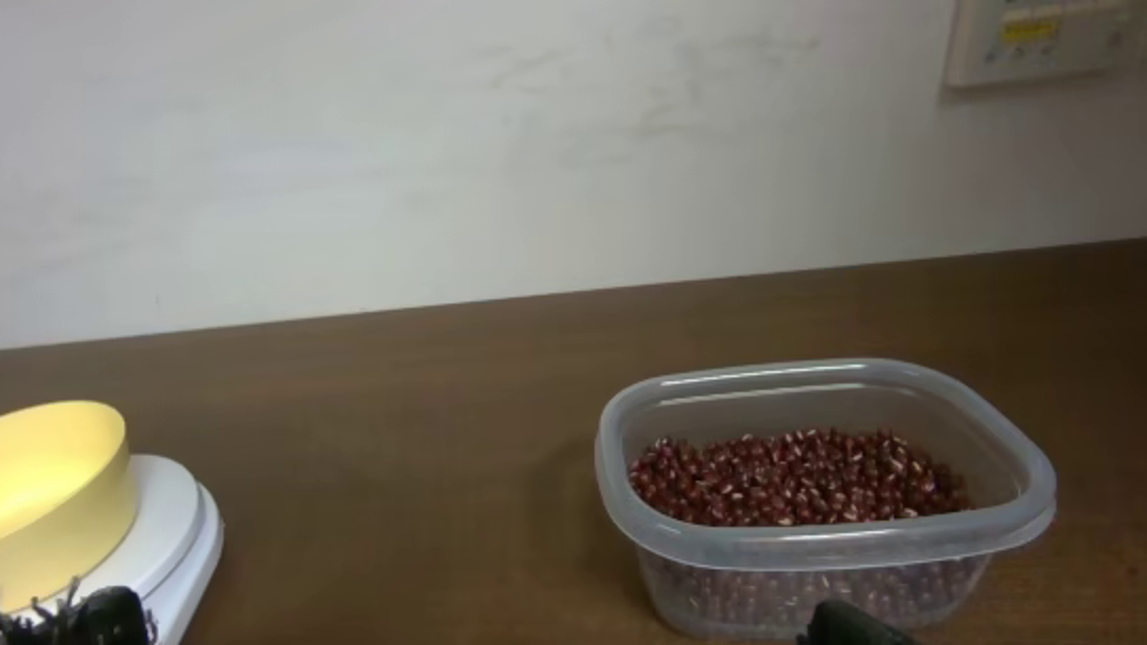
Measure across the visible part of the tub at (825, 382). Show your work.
True size: about 15.9 cm
Opposite edges: (610, 518), (1055, 474)
Apparent size = sqrt((1055 - 610)^2 + (518 - 474)^2) = 447 px
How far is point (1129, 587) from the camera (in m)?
0.283
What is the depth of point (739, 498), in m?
0.301
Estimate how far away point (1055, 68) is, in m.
0.506
